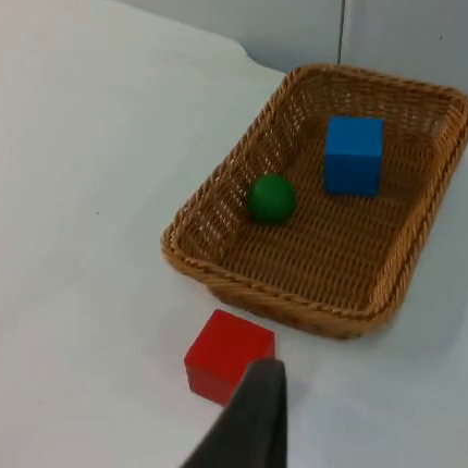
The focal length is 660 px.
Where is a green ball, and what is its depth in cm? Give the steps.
Location: (271, 198)
Edge pixels: (271, 174), (271, 225)
Span in the image = 225 - 174 = 51 px
Physical span ≈ 4.5 cm
Depth = focal length × physical span / span in the image = 660 × 4.5 / 51 = 58.2 cm
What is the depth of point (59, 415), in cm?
48.1
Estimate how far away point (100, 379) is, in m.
0.501
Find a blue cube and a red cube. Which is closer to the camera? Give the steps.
Blue cube: at (353, 154), depth ≈ 57.4 cm
Red cube: at (224, 355), depth ≈ 46.3 cm
Depths: 46.3 < 57.4
Answer: red cube
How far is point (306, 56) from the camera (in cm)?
76.9
